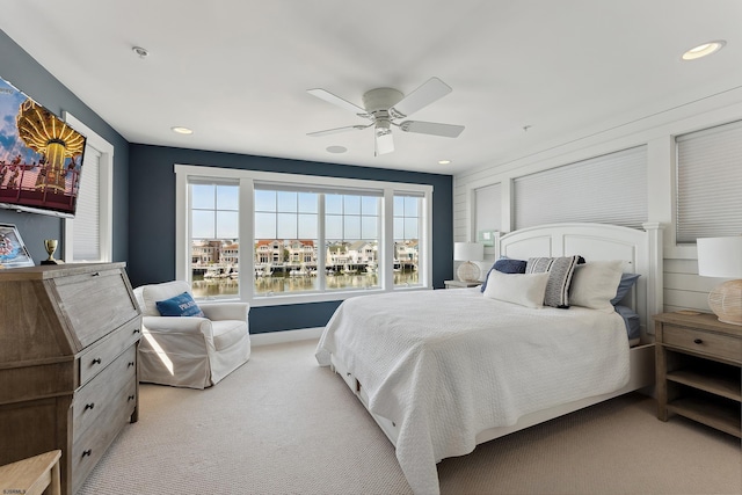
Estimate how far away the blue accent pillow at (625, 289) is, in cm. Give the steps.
Endpoints: (632, 273), (613, 305)
True span ≈ 31.7 cm
Span in pixels = √((632 − 613)² + (305 − 273)²) = 37 px
Focal length ≈ 330 px
Depth = focal length × true span ÷ span in pixels = 330 × 31.7 ÷ 37 = 282.7 cm
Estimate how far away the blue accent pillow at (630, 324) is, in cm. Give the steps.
Endpoints: (623, 305), (638, 339)
True span ≈ 29.6 cm
Span in pixels = √((638 − 623)² + (339 − 305)²) = 37 px
Depth = focal length × true span ÷ span in pixels = 330 × 29.6 ÷ 37 = 264.0 cm
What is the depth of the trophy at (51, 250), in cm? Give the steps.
Endpoints: (51, 239), (51, 264)
True span ≈ 15.3 cm
Span in pixels = 264 − 239 = 25 px
Depth = focal length × true span ÷ span in pixels = 330 × 15.3 ÷ 25 = 202.0 cm
